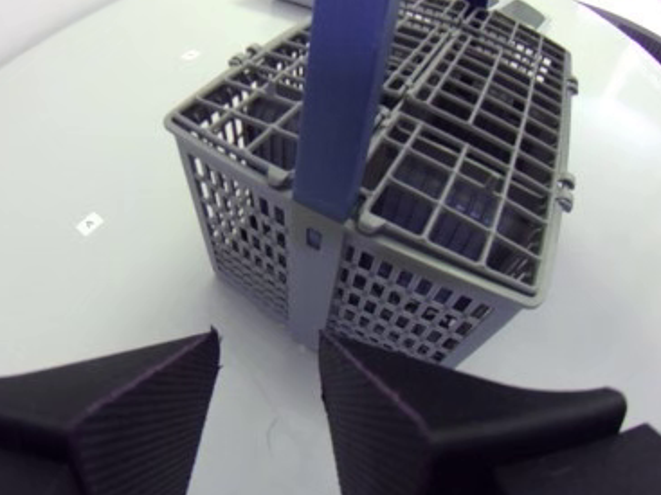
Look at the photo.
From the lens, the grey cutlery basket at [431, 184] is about 138 millimetres away.
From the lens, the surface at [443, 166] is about 136 millimetres away.
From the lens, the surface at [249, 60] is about 165 millimetres away.
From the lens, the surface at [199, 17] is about 445 millimetres away.
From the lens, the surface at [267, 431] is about 192 millimetres away.
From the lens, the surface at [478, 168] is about 140 millimetres away.
